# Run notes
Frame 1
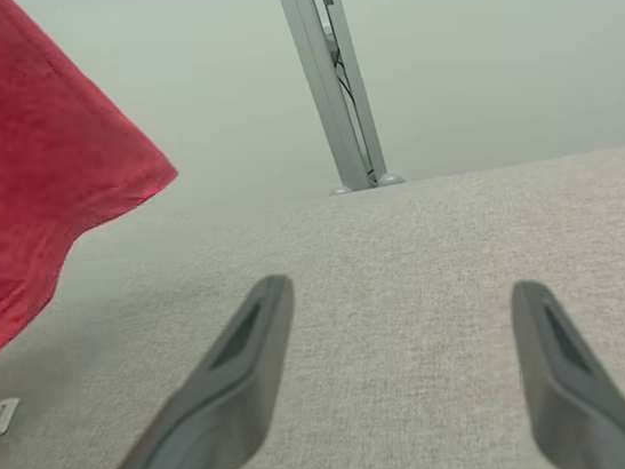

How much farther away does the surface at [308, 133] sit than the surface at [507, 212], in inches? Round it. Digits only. 16
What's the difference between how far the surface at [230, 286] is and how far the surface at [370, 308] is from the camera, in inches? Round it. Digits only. 3
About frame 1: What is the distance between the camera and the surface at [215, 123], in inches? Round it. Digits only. 31
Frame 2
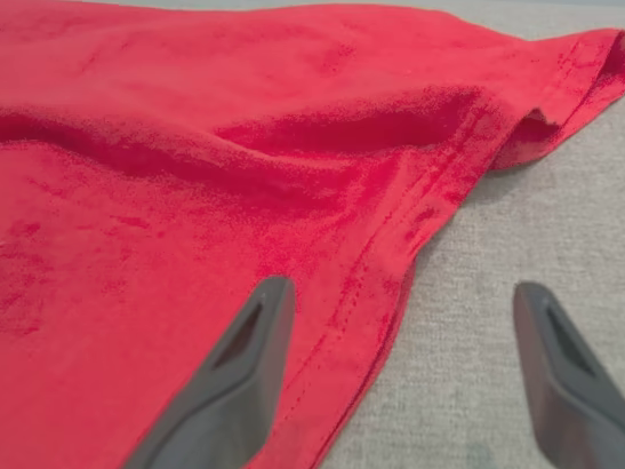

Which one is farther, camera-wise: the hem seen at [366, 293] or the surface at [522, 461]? hem seen at [366, 293]
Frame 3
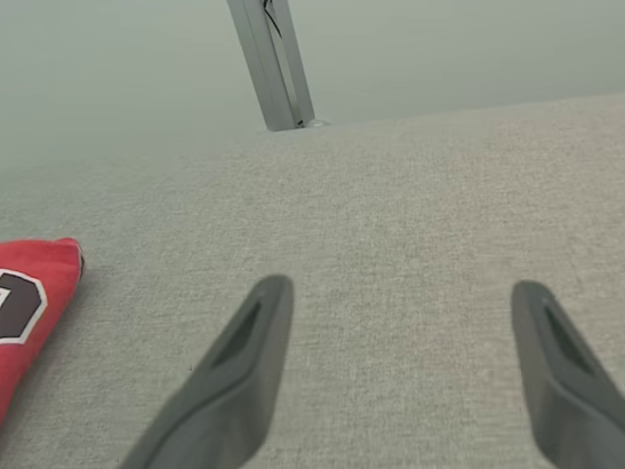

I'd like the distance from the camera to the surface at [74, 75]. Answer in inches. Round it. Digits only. 30
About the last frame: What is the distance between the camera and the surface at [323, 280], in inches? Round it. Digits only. 10
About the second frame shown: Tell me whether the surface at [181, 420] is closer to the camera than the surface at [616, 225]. yes
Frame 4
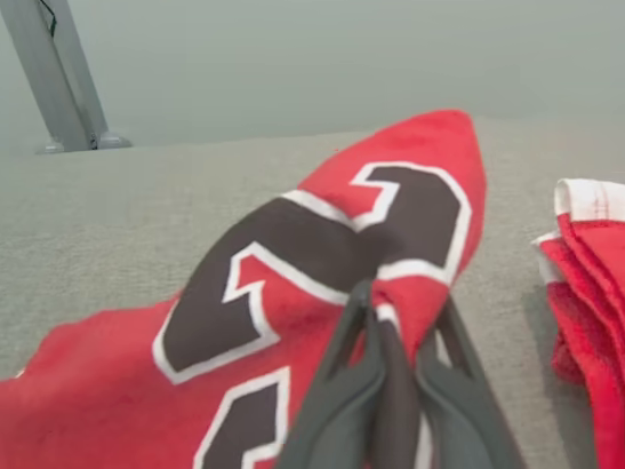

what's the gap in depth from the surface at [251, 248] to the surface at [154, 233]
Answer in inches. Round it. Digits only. 8
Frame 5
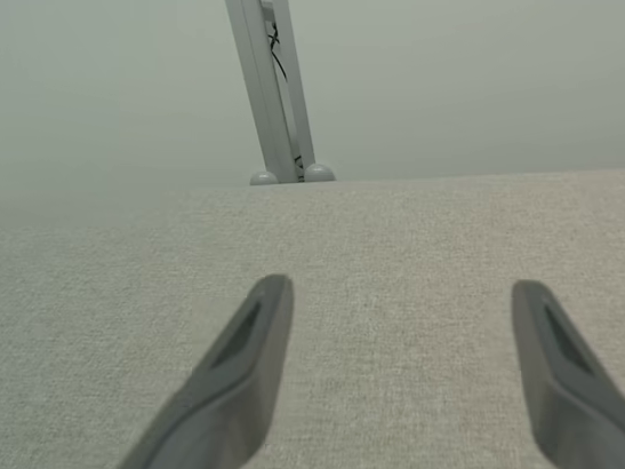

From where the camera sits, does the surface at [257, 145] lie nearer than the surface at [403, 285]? no
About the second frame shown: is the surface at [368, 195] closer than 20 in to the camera yes
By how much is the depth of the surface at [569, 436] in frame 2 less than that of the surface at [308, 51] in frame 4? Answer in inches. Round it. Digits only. 24
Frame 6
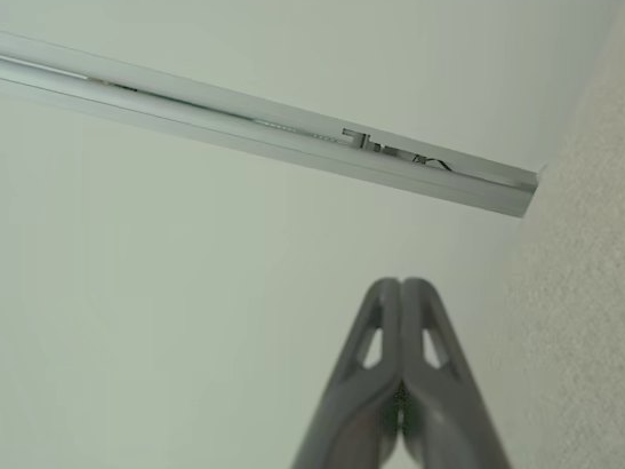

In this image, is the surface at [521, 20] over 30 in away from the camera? no
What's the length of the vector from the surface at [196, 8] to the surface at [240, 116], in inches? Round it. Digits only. 5
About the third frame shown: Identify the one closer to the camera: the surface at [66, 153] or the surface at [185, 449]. surface at [185, 449]
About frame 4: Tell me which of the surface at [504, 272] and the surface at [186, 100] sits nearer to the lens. surface at [504, 272]
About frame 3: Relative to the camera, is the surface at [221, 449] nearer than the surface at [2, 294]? yes
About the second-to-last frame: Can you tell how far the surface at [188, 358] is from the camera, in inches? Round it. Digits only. 11
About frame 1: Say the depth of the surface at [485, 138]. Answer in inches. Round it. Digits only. 28
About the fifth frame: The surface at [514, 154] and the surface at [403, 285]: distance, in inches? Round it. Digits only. 18
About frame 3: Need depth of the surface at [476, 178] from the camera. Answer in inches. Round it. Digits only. 12
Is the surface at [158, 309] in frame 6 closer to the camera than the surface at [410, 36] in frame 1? no
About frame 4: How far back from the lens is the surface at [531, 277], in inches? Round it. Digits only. 10
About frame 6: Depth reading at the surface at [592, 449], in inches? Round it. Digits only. 9
